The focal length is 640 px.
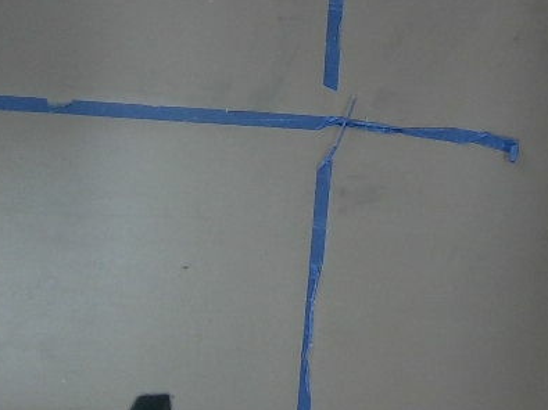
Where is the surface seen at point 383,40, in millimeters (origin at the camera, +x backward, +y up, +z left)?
(-426, 111, -74)

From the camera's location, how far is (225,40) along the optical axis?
0.429m

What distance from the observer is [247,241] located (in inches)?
18.16

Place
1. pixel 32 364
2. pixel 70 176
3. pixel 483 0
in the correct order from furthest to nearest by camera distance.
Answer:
pixel 32 364, pixel 70 176, pixel 483 0

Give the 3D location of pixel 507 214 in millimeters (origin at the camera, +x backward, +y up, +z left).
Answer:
(-453, -7, -167)

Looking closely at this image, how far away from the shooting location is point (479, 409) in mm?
488

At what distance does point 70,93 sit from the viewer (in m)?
0.440

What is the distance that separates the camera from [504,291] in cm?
46.6

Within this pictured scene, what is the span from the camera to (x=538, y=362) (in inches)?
18.84

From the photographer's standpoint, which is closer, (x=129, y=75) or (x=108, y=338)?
(x=129, y=75)

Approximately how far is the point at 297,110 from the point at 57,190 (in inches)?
6.89

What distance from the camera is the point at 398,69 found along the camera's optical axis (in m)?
0.431

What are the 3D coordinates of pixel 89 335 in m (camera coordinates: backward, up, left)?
(-0.480, -0.094, 0.133)

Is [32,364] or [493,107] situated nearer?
[493,107]

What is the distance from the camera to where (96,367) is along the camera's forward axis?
486 millimetres

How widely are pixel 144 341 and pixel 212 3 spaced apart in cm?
24.5

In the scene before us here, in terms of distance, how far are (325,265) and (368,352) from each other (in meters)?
0.075

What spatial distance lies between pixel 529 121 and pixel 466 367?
18.9cm

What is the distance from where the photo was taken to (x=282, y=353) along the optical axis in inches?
18.92

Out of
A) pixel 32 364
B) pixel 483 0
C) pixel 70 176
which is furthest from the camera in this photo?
pixel 32 364

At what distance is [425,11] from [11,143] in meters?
0.294

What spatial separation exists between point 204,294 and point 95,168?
0.385 ft

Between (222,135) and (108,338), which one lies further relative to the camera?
(108,338)
